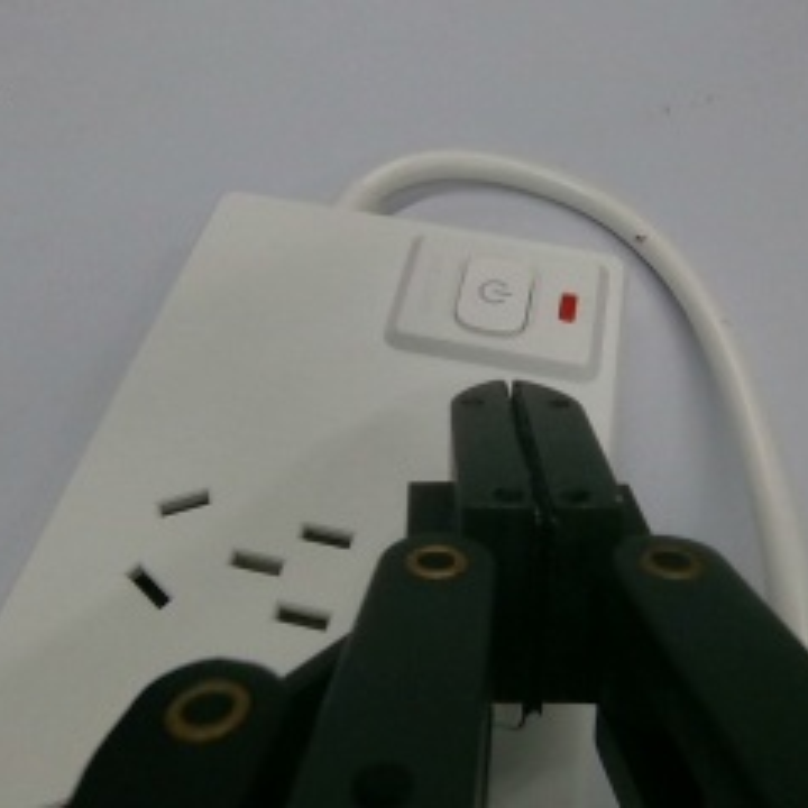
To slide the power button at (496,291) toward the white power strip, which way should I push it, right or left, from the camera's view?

left

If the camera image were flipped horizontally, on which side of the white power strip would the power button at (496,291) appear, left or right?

left

